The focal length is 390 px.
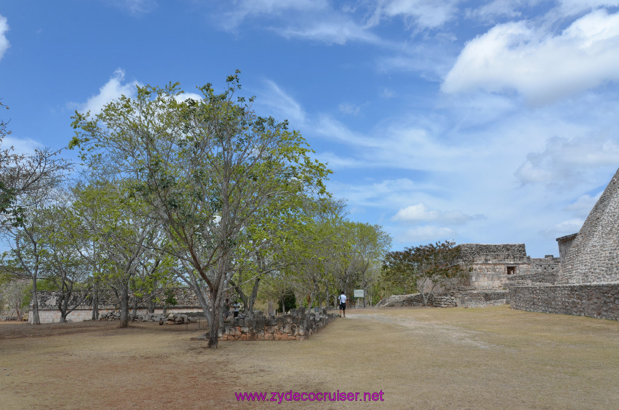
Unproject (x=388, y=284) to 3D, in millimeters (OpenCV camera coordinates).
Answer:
(9022, 9092, 45125)

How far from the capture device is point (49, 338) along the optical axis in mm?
16516

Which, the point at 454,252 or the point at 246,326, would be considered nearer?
the point at 246,326

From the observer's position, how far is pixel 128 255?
17.2 metres

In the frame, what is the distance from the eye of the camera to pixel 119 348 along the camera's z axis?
13008mm

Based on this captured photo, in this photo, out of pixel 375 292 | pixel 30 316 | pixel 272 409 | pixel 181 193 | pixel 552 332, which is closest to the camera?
pixel 272 409

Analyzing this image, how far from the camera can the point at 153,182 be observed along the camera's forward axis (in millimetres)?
11453

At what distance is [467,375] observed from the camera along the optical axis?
7660 mm

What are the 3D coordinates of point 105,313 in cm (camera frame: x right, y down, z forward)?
(-1705, 907, 3297)

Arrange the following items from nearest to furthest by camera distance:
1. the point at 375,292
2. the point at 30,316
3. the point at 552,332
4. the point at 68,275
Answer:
the point at 552,332, the point at 68,275, the point at 30,316, the point at 375,292

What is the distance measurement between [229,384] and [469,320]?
13.9 meters

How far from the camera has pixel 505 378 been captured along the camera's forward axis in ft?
24.0

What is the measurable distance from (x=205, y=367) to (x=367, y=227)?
29065mm

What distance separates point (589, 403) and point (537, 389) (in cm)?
87

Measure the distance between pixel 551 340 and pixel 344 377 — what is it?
7.50 metres

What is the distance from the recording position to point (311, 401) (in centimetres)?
625

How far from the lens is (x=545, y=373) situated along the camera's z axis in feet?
25.0

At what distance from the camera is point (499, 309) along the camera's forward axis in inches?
875

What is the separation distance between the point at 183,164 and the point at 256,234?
4037mm

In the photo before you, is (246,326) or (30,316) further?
(30,316)

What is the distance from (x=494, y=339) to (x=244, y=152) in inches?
383

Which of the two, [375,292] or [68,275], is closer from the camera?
[68,275]

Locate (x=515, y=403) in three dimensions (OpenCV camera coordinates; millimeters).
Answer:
(3092, 2966, 5910)
